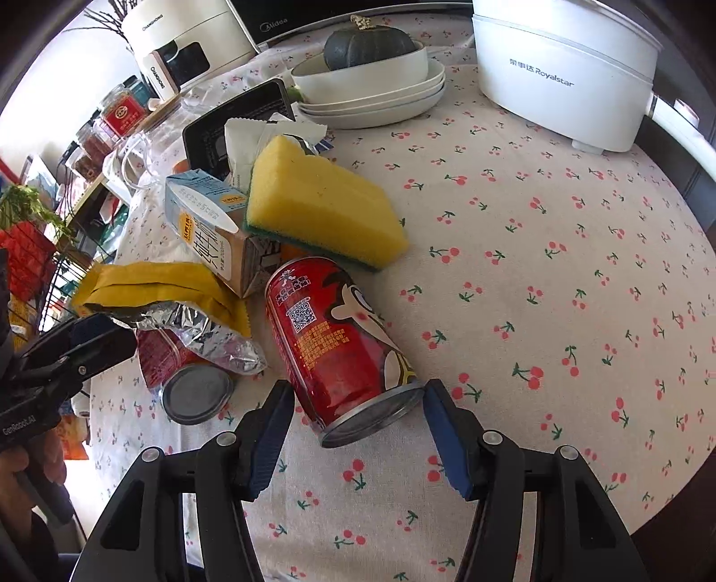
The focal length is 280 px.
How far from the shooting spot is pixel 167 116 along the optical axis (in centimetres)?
23.1

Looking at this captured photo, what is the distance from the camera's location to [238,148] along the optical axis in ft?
0.515

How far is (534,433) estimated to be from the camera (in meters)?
0.107

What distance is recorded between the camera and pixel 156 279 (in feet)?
0.409

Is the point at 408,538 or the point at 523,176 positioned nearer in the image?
the point at 408,538

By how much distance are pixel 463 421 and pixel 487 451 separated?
1.6 cm

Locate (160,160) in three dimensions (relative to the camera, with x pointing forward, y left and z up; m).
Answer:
(0.363, 0.383, 0.296)

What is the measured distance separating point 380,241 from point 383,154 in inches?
4.84

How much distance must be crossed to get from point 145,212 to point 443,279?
0.455 meters

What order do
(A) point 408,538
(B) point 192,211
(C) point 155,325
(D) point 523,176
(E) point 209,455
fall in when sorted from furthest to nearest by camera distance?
(D) point 523,176 → (B) point 192,211 → (C) point 155,325 → (A) point 408,538 → (E) point 209,455

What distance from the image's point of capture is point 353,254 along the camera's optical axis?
15.0 centimetres

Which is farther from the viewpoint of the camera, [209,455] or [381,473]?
[381,473]

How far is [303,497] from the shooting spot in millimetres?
130

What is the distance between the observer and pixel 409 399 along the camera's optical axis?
0.369ft

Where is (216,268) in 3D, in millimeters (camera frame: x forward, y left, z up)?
(162, 94, 30)

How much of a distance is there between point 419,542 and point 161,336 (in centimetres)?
18.8

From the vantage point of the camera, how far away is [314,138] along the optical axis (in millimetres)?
167

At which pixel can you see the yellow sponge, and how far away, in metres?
[322,206], 0.126 metres
